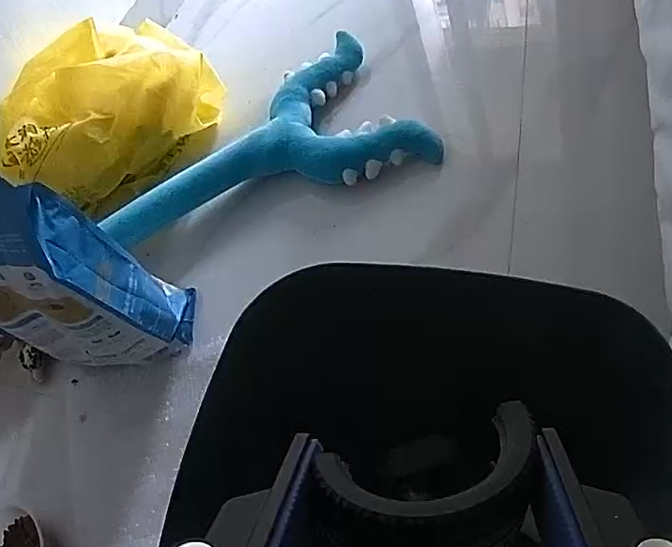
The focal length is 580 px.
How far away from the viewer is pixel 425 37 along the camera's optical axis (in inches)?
31.46

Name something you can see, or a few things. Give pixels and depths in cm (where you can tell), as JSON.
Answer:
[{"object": "black ribbed ring", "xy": [427, 507]}, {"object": "yellow plastic bag", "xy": [108, 117], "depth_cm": 71.7}, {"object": "teal plush toy", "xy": [286, 150], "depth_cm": 69.8}, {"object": "blue snack bag", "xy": [37, 282], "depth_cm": 46.2}]

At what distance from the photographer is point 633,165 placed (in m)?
0.585

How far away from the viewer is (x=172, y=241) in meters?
0.743

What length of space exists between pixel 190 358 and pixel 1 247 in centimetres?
26.4

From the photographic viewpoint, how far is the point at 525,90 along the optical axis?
689mm

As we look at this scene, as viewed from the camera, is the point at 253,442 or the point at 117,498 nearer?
the point at 253,442

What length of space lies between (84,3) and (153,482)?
790 mm

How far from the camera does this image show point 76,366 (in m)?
0.694

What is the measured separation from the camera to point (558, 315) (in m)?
0.242

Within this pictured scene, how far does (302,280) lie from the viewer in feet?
0.957

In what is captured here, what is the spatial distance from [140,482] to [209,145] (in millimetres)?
475

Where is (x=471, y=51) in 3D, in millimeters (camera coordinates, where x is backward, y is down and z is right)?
(-755, -315, 183)

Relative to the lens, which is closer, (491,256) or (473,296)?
(473,296)

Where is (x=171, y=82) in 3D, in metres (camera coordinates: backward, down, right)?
(-0.738, -0.259, -0.231)

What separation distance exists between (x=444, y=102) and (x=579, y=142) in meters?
0.185

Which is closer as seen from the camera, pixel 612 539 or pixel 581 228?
pixel 612 539

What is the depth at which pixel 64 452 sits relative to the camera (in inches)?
24.95
